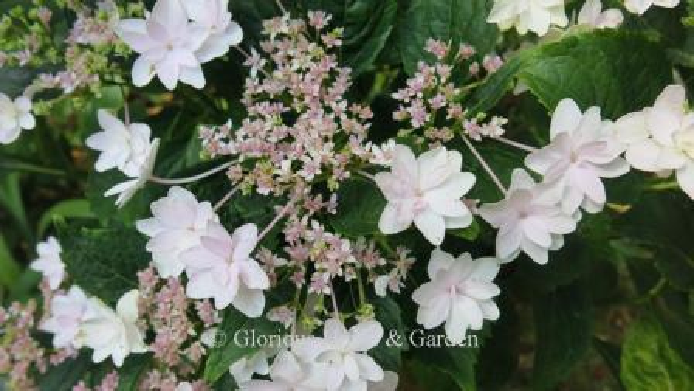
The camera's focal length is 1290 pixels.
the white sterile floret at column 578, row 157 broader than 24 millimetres Yep.
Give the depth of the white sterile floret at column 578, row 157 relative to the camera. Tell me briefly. I'd say 500 millimetres.
